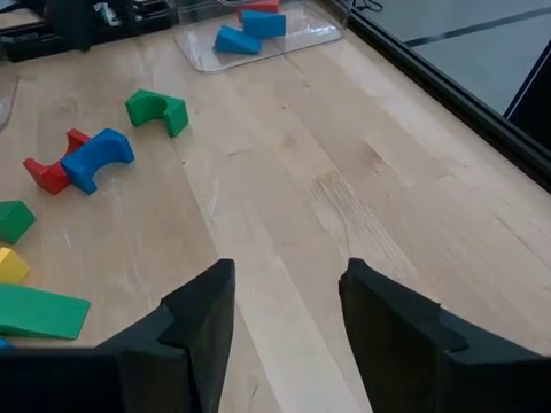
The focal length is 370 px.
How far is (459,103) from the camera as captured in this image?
41.3 centimetres

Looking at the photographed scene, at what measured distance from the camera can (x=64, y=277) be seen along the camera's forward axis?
0.961 feet

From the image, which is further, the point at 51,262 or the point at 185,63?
the point at 185,63

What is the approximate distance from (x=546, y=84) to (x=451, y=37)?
3.429ft

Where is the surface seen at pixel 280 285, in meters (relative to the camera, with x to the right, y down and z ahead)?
(0.004, 0.061, 0.289)

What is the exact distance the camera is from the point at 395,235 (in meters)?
0.318

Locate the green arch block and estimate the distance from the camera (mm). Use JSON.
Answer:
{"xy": [157, 111], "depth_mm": 411}

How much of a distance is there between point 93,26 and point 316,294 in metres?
0.506

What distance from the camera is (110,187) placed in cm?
35.6

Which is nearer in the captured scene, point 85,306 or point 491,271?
point 85,306

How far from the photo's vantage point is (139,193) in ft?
1.148

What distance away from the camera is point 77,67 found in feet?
1.635

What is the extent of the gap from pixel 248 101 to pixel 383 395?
0.403 meters

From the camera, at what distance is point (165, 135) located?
0.404 m

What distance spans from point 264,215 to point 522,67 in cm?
226.6

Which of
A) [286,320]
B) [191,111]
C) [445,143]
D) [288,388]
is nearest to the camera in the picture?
[288,388]

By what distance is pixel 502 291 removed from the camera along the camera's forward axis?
285 mm

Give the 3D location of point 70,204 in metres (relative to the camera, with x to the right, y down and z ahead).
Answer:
(-0.194, -0.002, 0.342)
